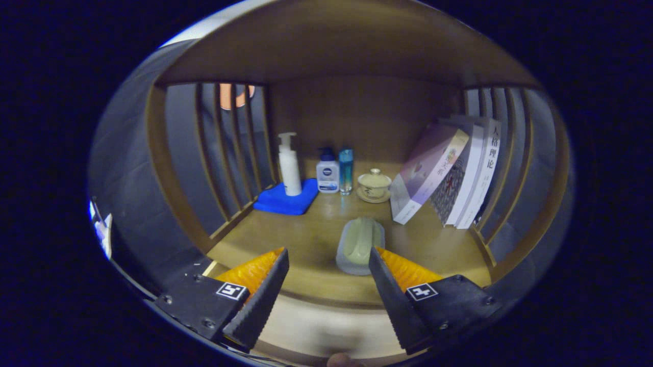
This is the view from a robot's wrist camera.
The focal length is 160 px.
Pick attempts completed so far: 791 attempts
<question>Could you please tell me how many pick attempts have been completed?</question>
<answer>791 attempts</answer>
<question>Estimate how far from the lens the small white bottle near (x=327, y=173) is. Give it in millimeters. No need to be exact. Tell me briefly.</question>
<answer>Around 425 millimeters.</answer>
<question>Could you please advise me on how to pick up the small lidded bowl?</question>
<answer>Grip it gently around the body and keep it upright so the lid doesn't slide off.</answer>
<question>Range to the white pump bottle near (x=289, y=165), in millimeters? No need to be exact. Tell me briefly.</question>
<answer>392 millimeters or so.</answer>
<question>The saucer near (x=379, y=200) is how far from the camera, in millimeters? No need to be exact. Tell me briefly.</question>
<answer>That's 382 millimeters.</answer>
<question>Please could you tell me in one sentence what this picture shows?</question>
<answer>It shows a gripper with black and orange jaws in front of a wooden shelf holding toiletries, books and a few other small items.</answer>
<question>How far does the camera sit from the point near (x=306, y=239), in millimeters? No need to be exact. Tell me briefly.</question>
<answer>287 millimeters from the camera.</answer>
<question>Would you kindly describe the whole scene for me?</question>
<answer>A two-jawed gripper reaches toward a wooden shelf with slatted sides. On the shelf are several bottles, a blue cloth, a small lidded bowl and some leaning books. A pale, rounded object in a shallow dish sits nearer the gripper.</answer>
